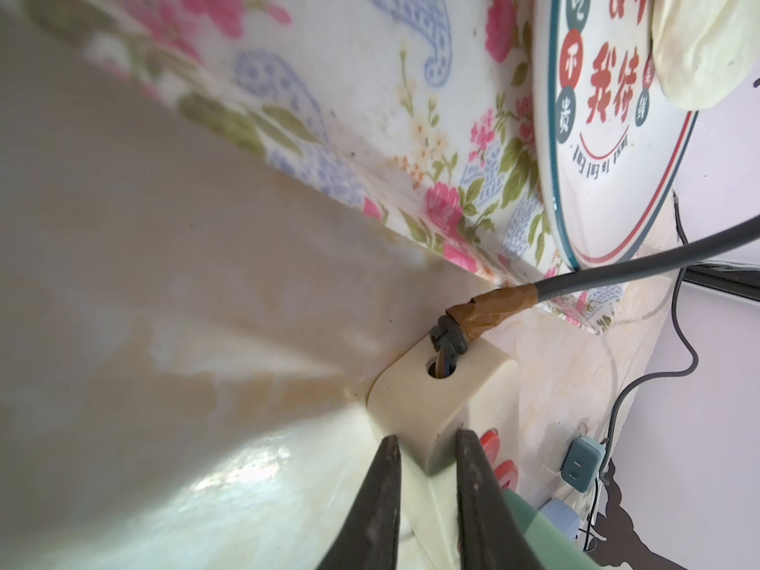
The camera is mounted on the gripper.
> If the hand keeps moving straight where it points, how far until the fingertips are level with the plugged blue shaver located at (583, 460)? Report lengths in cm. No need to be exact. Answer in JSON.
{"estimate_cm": 15}
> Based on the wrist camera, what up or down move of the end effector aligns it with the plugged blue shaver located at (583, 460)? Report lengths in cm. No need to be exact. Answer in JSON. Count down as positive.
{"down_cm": 22}
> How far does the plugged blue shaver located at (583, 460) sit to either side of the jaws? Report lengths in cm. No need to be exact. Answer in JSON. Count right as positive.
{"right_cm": 16}
